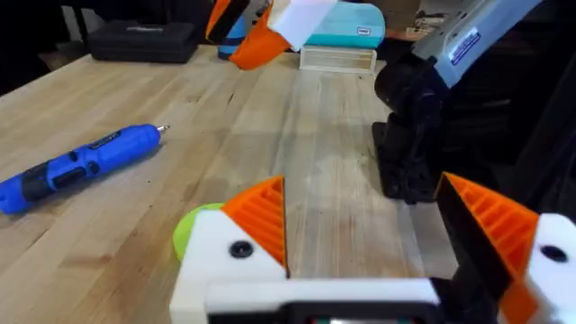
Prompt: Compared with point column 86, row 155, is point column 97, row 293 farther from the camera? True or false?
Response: False

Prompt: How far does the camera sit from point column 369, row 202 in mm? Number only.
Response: 423

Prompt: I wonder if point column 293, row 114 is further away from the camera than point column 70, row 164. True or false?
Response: True

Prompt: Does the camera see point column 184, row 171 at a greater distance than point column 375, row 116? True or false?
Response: False

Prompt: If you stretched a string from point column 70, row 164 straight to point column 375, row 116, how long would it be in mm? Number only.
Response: 501

